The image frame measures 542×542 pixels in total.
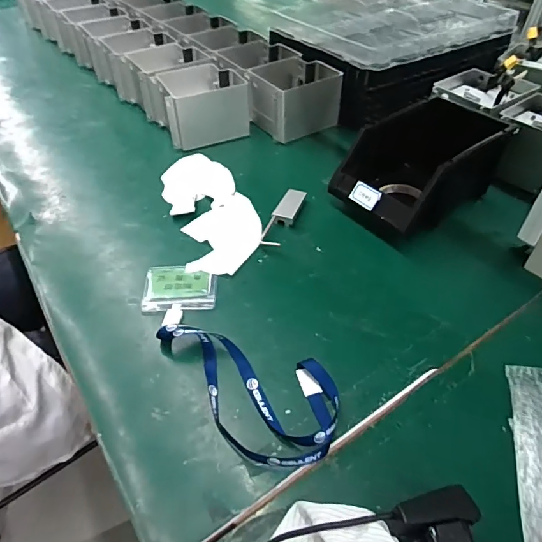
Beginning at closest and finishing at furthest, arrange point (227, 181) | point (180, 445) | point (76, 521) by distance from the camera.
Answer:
point (180, 445) < point (227, 181) < point (76, 521)

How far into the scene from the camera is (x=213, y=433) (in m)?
0.443

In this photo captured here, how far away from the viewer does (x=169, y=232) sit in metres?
0.666

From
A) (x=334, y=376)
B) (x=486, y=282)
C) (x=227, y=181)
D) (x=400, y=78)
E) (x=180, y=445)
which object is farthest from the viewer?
(x=400, y=78)

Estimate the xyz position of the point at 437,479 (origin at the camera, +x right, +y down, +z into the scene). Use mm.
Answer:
(163, 204, 415)

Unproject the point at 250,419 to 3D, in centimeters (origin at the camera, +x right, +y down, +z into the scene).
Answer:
(-2.2, 15.9, 45.3)

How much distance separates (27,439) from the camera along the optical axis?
2.328 ft

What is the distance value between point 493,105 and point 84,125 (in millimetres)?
793

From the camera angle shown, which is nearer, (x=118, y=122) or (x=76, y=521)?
(x=118, y=122)

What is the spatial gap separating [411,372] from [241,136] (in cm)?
58.9

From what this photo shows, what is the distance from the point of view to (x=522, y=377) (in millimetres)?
483

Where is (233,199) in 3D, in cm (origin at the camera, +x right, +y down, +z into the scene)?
(-6.2, -12.0, 71.0)

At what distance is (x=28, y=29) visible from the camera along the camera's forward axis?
1.291 metres

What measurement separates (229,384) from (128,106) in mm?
765

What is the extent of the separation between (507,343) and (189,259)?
43.5cm

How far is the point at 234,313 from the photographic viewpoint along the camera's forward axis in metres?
0.554

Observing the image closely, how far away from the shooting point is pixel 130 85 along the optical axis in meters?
0.921

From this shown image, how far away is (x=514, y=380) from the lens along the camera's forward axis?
480 mm

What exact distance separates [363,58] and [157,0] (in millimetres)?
725

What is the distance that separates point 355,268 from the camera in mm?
609

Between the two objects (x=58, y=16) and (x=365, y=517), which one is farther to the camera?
(x=58, y=16)

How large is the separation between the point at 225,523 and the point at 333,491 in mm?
104
